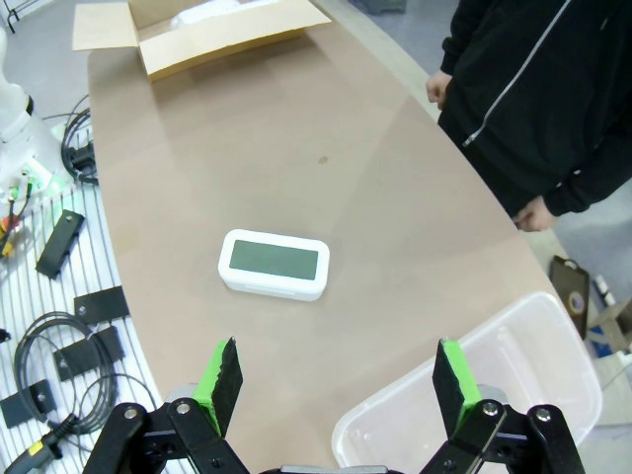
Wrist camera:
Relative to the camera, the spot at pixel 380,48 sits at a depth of 203.7 centimeters.
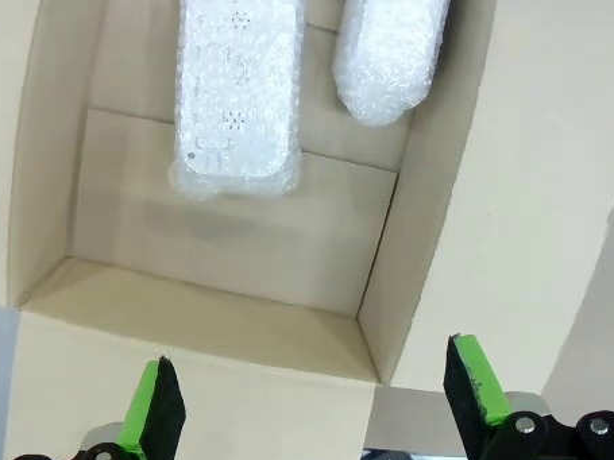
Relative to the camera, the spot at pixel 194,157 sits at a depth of 30.4 centimeters.
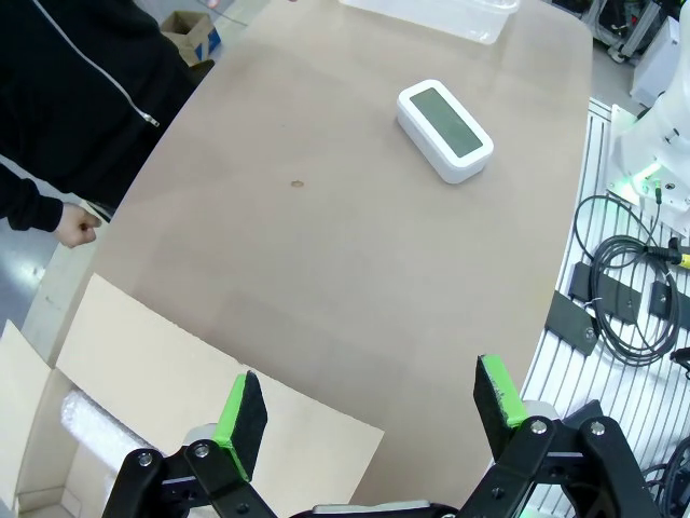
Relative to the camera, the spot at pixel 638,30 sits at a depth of 134.8 centimeters.
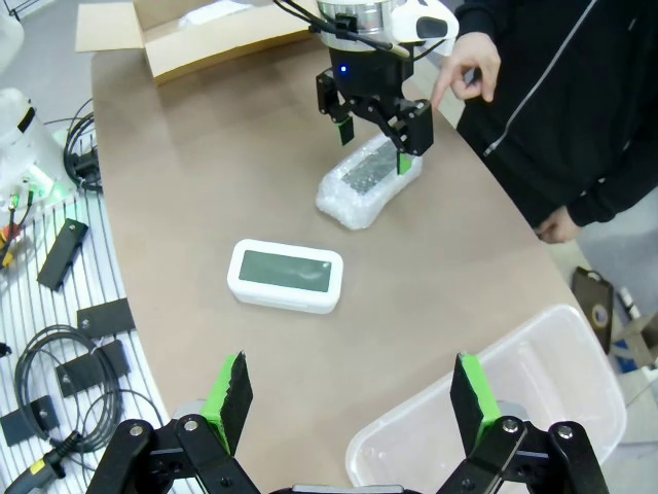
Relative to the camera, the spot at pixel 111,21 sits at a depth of 55.3 centimeters.
